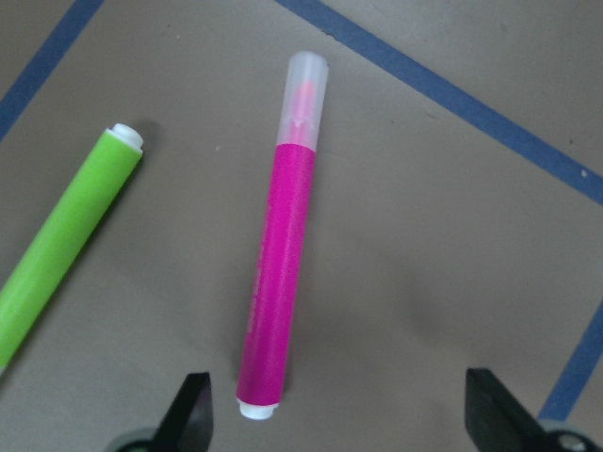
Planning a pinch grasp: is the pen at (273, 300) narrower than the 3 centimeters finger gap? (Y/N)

Y

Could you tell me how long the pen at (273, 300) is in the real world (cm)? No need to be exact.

13

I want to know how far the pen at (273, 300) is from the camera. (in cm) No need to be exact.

16

